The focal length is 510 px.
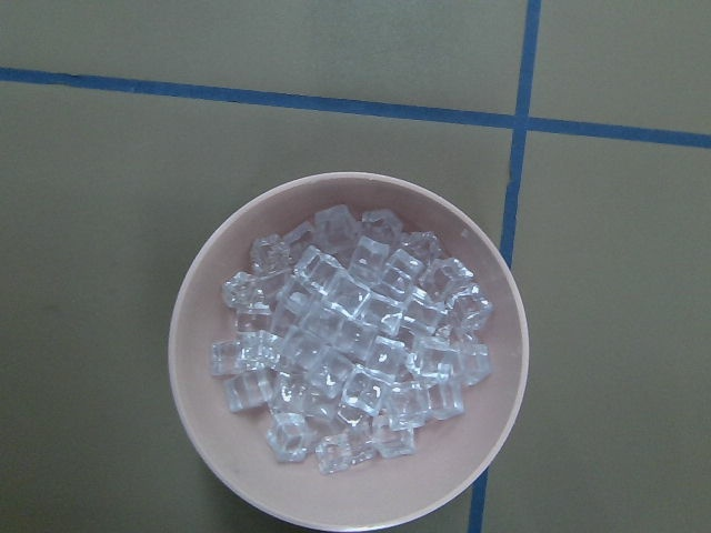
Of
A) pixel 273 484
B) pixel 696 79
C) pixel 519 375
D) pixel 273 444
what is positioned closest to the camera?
pixel 519 375

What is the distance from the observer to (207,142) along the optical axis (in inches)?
15.13

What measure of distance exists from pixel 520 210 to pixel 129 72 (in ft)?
1.016

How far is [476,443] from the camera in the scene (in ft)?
1.003

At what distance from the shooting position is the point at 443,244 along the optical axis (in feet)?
1.099

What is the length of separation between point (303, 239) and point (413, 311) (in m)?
0.086

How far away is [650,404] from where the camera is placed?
0.381 m

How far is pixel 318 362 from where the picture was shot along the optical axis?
1.073 feet

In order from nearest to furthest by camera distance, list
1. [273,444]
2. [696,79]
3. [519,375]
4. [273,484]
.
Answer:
[519,375], [273,484], [273,444], [696,79]

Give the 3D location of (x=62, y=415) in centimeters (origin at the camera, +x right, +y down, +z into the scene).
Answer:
(-22.3, 11.5, 38.9)

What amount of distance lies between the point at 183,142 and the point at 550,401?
33.5 centimetres

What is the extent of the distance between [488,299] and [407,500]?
13.0 centimetres

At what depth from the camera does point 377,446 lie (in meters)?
0.339

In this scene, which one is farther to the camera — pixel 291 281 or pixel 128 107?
pixel 128 107

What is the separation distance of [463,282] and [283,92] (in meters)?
0.194

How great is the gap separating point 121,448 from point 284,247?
206 millimetres

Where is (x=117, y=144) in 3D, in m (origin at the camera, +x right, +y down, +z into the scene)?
(-0.180, -0.090, 0.386)

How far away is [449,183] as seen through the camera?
381mm

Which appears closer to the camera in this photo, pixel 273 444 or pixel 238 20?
pixel 273 444

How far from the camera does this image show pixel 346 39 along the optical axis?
381mm

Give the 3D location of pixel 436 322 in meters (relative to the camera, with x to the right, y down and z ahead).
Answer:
(0.051, 0.037, 0.330)

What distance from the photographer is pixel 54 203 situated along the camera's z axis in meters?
0.387

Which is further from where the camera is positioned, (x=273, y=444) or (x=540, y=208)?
(x=540, y=208)
